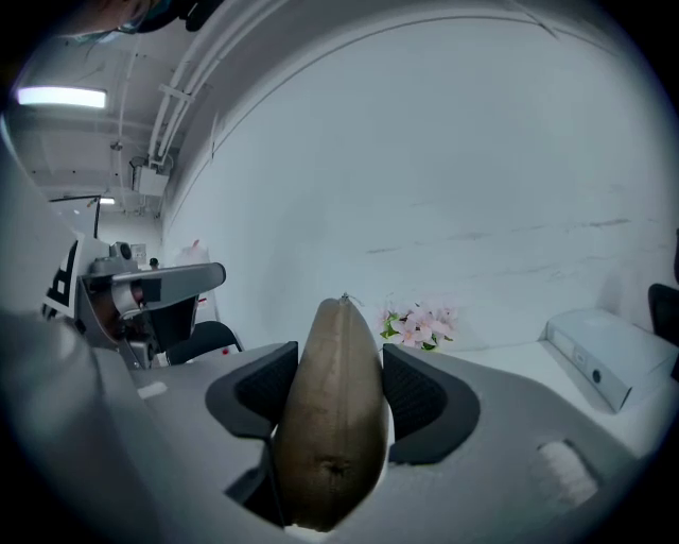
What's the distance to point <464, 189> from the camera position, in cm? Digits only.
32.8

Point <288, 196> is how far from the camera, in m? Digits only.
0.594

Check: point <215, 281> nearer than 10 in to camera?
Yes.

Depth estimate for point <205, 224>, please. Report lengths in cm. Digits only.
103.9

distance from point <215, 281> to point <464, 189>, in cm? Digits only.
53.0

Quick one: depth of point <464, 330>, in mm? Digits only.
353

